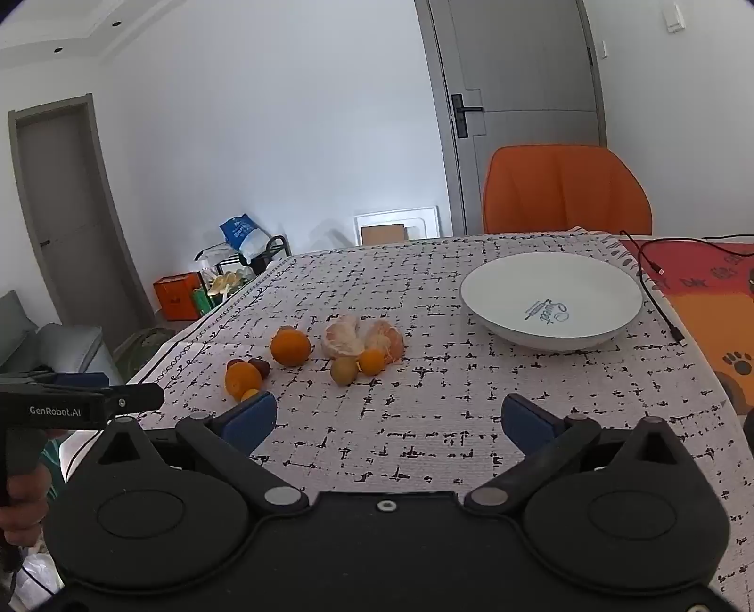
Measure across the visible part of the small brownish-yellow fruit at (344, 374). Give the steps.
Real span ≈ 2.7 cm
Edges: (344, 357), (344, 386)
Apparent span = 386 − 357 = 29 px
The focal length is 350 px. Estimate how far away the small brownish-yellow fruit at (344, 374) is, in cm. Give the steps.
Depth = focal length × real span ÷ apparent span = 350 × 2.7 ÷ 29 = 32.6 cm
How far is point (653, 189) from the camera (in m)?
1.05
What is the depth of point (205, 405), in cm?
32.7
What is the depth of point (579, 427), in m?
0.08
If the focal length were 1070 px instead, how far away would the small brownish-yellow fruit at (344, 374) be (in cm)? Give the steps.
Depth = focal length × real span ÷ apparent span = 1070 × 2.7 ÷ 29 = 99.6 cm
